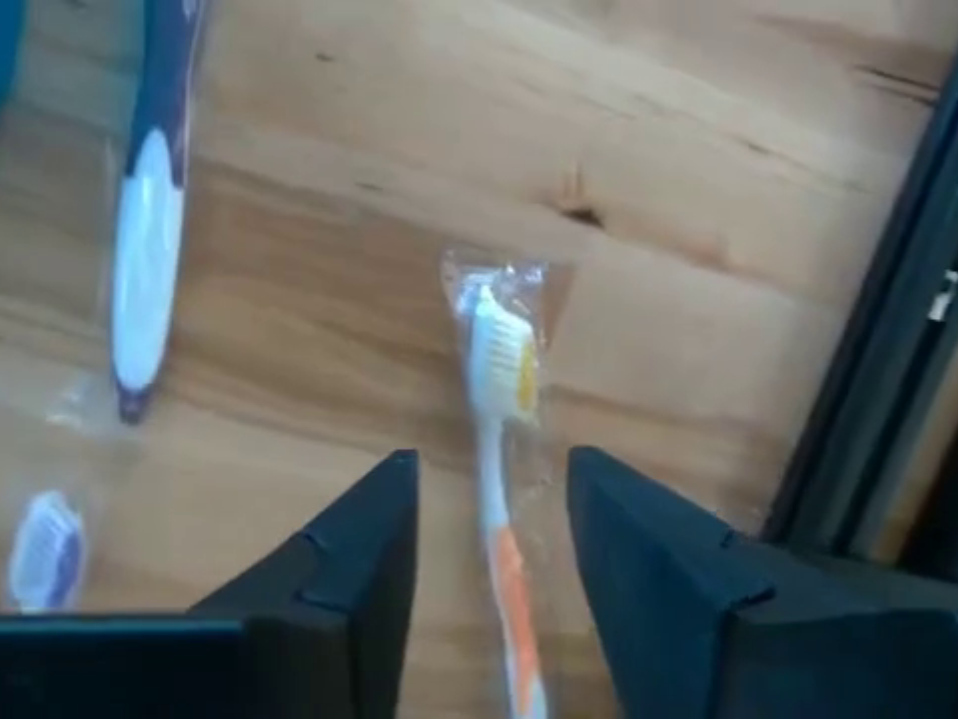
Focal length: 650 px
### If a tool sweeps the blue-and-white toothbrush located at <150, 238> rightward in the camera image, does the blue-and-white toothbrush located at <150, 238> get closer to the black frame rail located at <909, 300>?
yes

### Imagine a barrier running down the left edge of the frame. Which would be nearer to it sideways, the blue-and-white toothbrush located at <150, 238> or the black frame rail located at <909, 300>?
the blue-and-white toothbrush

